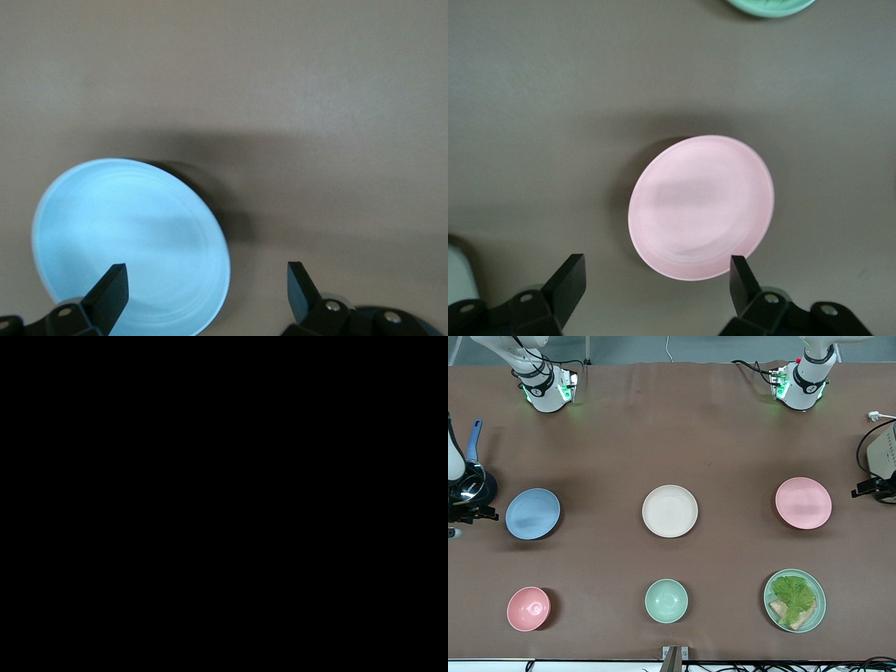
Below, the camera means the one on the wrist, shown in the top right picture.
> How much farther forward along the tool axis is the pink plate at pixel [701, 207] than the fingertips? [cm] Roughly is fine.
21
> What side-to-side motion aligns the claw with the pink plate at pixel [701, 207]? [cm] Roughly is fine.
right by 5
